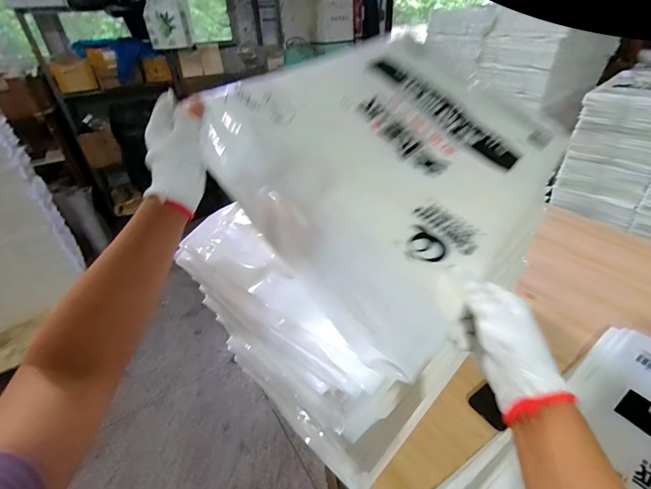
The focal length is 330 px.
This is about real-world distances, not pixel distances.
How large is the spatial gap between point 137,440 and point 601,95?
265.8 cm

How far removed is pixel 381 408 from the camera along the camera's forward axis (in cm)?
47.8

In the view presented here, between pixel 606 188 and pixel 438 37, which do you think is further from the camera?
pixel 438 37

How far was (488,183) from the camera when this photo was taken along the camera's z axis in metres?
0.45

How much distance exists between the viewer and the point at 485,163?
0.48 m

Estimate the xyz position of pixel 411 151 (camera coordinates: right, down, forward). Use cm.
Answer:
(11.8, -12.8, 45.7)

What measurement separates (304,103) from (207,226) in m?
0.26

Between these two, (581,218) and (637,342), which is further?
(581,218)

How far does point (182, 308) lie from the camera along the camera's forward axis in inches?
78.09

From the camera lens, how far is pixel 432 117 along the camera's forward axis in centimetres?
51.2

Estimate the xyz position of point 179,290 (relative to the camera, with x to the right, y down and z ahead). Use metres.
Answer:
(-0.892, 0.279, 2.030)

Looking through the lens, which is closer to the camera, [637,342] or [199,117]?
[199,117]

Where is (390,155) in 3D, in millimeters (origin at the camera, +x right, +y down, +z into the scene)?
(87, -120, 447)

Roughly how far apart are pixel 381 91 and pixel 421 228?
0.23m

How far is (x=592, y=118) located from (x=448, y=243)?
1.84m

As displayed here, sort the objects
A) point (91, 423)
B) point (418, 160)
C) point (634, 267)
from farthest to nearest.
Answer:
point (634, 267), point (418, 160), point (91, 423)

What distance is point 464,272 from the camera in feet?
1.16

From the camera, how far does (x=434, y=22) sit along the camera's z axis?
2.31 meters

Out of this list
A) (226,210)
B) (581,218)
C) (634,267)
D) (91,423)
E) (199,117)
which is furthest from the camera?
(581,218)

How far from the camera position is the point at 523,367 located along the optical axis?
0.905 ft

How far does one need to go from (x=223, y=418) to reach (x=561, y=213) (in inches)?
61.56

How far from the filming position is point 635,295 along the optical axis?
95.9cm

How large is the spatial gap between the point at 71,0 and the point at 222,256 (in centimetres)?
257.0
